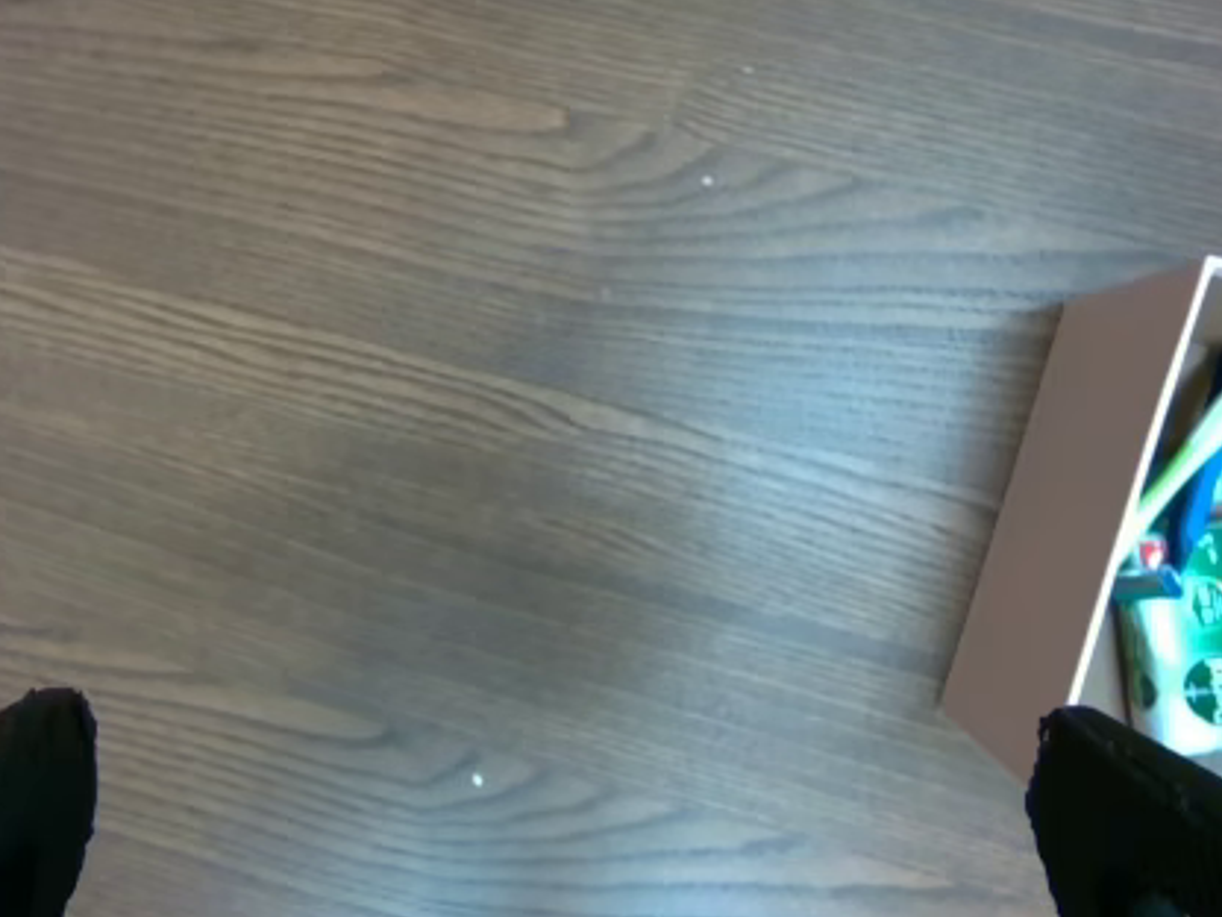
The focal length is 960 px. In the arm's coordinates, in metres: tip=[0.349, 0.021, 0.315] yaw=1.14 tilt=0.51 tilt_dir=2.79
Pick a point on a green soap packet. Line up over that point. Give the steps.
Green soap packet: at (1211, 695)
Where the gripper would land: (605, 520)
Error right in the picture ≈ 0.239 m
Error up in the picture ≈ -0.064 m
Picture right, in the arm's axes = (cos(yaw), sin(yaw)) = (cos(1.14), sin(1.14)) = (0.418, 0.909)
Picture up, in the arm's axes = (-sin(yaw), cos(yaw)) = (-0.909, 0.418)
Move = error right · picture right + error up · picture up = 0.239 · (0.418, 0.909) + (-0.064) · (-0.909, 0.418) = (0.158, 0.190) m
Goal = tip + move = (0.349, 0.021) + (0.158, 0.190) = (0.507, 0.211) m
Distance to move = √(0.158² + 0.190²) = 0.247 m
Lined up already (within 0.02 m)? 0.247 ≥ 0.02, so no
